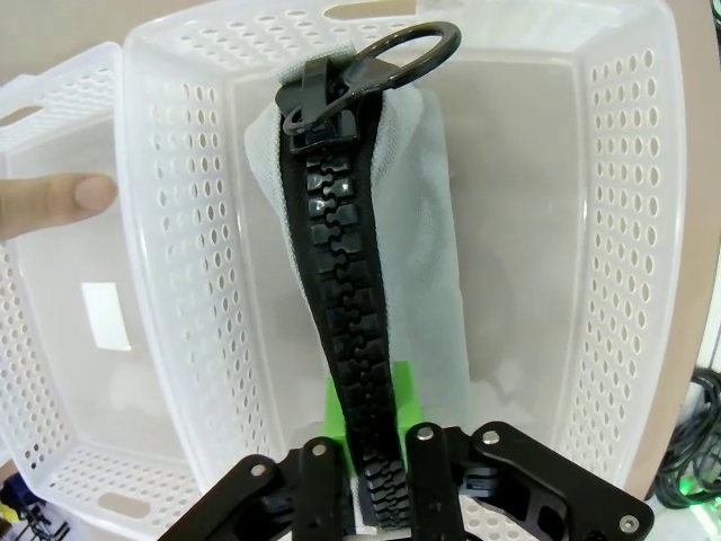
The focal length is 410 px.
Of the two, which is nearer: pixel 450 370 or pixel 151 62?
pixel 151 62

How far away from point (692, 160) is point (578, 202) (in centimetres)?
8.5

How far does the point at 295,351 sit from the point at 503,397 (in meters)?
0.127

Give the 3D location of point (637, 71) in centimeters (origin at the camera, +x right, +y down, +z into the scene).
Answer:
(11.3, -8.4, 12.6)

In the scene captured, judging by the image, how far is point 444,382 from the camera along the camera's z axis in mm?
190

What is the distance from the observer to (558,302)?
0.209 meters

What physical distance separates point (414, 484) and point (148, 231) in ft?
0.436

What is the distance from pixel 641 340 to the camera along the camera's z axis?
0.483 feet

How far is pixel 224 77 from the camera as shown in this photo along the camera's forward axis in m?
0.187

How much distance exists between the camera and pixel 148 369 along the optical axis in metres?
0.254

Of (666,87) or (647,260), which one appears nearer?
(666,87)

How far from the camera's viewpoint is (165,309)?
0.158 metres

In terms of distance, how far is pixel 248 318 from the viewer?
229mm

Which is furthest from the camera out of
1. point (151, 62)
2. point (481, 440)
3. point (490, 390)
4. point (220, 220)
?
point (490, 390)

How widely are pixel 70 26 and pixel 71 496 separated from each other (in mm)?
352

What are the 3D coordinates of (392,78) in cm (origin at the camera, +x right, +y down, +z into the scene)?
(0.8, -5.6, 10.6)

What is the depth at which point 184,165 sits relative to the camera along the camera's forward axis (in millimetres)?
169

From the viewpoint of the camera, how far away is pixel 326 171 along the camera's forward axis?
0.346ft

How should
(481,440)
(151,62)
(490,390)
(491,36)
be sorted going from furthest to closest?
(490,390)
(491,36)
(151,62)
(481,440)

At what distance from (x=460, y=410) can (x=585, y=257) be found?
0.105 m

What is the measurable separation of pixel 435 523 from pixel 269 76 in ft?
0.670

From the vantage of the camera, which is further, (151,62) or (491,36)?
(491,36)

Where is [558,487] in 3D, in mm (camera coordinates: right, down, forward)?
(45, 49, 79)
